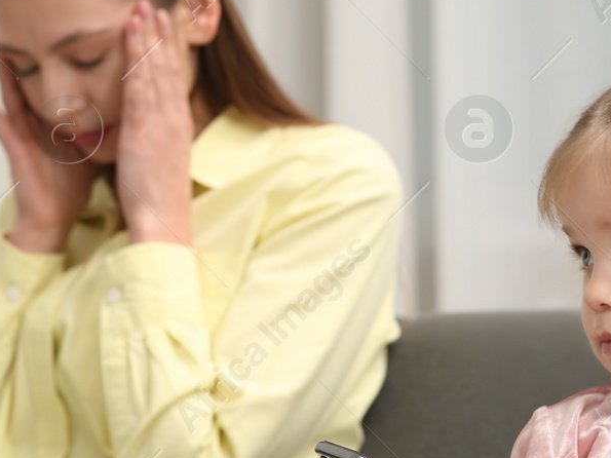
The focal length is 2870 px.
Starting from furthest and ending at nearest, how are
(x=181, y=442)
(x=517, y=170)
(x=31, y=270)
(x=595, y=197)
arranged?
(x=517, y=170)
(x=31, y=270)
(x=181, y=442)
(x=595, y=197)

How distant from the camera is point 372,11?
4.20 metres

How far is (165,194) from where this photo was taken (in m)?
2.68

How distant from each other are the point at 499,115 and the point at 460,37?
0.19 metres

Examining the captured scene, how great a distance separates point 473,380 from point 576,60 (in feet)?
3.57

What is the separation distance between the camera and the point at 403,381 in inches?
109

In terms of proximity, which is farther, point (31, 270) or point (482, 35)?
point (482, 35)

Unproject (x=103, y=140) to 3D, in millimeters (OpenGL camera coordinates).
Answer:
(-202, 89, -2872)

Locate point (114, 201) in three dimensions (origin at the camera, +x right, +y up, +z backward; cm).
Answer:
(-20, 3, -303)

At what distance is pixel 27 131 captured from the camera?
2993mm

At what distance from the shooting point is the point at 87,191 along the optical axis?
9.90 ft

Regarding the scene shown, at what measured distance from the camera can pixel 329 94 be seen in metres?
4.32

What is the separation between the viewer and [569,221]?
181cm

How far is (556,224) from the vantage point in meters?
1.97

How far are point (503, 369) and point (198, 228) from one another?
33 cm

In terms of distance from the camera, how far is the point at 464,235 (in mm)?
3888

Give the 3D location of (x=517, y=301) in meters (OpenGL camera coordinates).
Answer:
(0.28, -0.10, -3.84)

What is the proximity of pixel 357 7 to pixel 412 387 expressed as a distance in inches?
61.3

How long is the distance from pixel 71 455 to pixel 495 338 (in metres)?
0.42

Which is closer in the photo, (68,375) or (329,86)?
(68,375)

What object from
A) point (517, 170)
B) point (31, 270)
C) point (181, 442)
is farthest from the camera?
point (517, 170)

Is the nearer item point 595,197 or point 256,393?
point 595,197

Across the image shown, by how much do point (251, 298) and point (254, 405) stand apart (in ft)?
0.54
